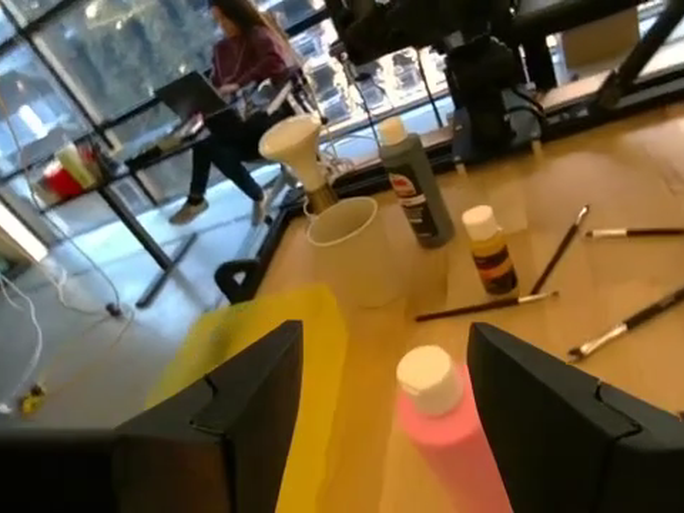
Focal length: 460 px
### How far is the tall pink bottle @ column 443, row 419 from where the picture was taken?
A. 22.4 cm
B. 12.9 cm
A. 22.4 cm

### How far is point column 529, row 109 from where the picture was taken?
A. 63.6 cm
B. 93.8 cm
A. 63.6 cm

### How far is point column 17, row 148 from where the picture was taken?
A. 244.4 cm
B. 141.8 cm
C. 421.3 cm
C. 421.3 cm

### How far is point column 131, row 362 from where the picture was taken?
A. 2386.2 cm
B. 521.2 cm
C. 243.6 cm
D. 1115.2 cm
C. 243.6 cm

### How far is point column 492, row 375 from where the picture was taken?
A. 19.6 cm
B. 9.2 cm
B. 9.2 cm

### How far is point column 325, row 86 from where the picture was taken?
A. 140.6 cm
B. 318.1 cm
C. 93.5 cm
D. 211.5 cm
B. 318.1 cm

